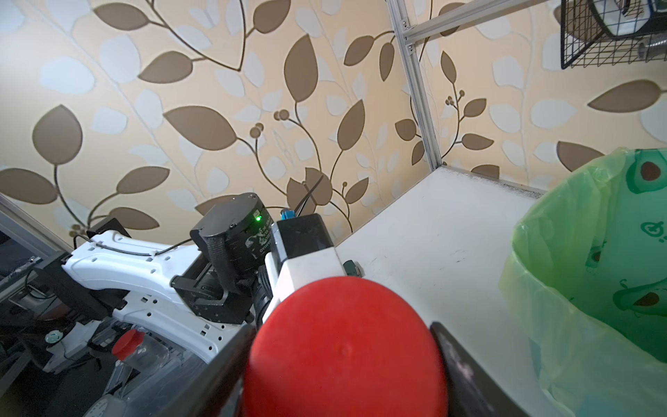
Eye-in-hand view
side shift to align with the red lid at <346, 353> = 2 millimetres to the right
side offset the green bag at <582, 284> = 320 millimetres to the right
